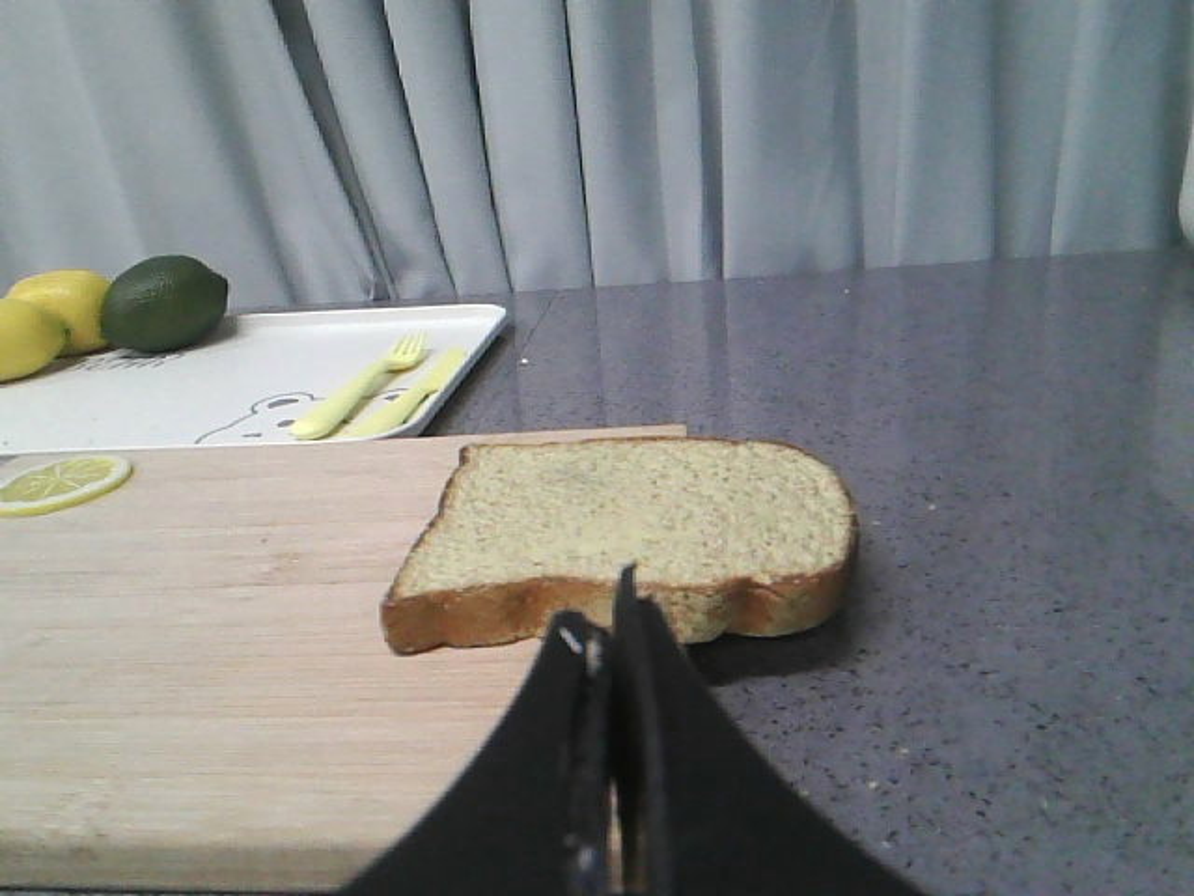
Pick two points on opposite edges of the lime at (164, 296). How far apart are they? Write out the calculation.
Actual size ≈ 6.7 cm
Edges: (164, 256), (164, 350)
Size in the image = 350 − 256 = 94 px
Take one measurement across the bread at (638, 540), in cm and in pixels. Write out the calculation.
Actual size ≈ 14.0 cm
Edges: (412, 549), (856, 532)
Size in the image = √((856 − 412)² + (549 − 532)²) = 444 px
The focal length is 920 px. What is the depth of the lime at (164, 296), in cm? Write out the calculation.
Distance = focal length × actual size / size in the image = 920 × 6.7 / 94 = 65.6 cm
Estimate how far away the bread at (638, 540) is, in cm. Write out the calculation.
Distance = focal length × actual size / size in the image = 920 × 14.0 / 444 = 29.0 cm
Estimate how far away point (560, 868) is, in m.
0.063
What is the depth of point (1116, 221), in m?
0.708
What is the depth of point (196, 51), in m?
0.733
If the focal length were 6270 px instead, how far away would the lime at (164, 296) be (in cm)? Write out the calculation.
Distance = focal length × actual size / size in the image = 6270 × 6.7 / 94 = 446.9 cm
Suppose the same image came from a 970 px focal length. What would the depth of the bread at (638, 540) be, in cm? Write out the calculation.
Distance = focal length × actual size / size in the image = 970 × 14.0 / 444 = 30.6 cm
